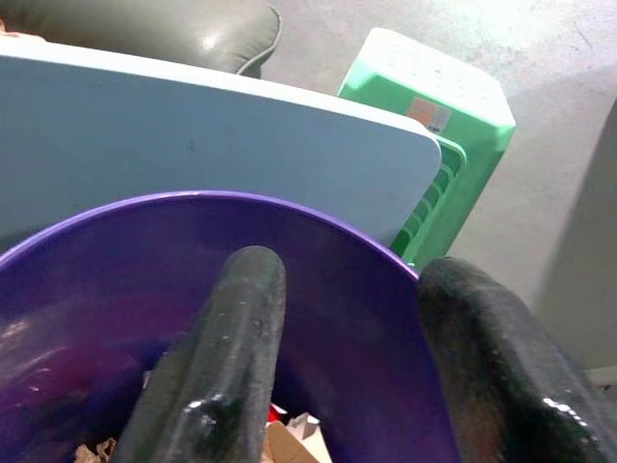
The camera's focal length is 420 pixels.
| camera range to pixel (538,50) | 30.8 inches |
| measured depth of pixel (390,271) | 11.7 inches |
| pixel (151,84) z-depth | 10.8 inches |
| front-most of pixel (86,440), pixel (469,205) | Pixel (86,440) |
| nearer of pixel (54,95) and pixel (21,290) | Pixel (21,290) |
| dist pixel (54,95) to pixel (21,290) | 4.9 inches |
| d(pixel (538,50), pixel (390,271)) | 28.4 inches |
